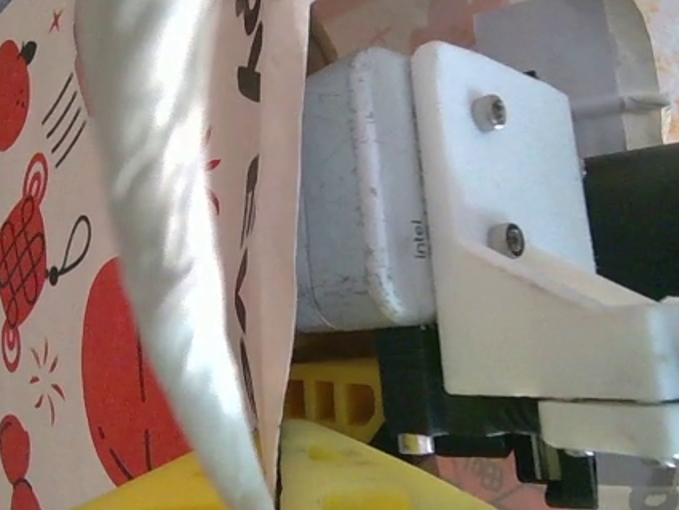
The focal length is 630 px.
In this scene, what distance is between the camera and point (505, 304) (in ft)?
0.323

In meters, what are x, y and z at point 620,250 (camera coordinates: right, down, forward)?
(0.058, -0.001, 0.137)

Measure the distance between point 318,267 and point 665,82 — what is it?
2.251 ft

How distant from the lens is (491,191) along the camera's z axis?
10.5 cm

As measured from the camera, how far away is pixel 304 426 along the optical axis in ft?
0.298

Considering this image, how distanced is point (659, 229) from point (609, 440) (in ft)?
0.204

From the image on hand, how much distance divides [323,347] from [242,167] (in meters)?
0.095

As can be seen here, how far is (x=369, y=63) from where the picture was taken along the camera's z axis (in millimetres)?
97

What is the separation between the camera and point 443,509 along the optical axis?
0.069 meters

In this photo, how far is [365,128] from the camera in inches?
3.73

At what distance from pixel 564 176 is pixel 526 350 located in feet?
0.133

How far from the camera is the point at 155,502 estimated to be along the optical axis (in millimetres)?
70

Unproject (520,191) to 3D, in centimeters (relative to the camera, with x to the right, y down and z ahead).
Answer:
(3.1, -1.1, 11.1)

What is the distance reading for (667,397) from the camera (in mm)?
86

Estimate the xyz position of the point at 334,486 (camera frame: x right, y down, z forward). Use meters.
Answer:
(-0.001, 0.026, 0.073)

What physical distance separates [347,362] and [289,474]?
0.089 meters

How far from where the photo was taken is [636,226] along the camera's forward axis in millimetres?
137
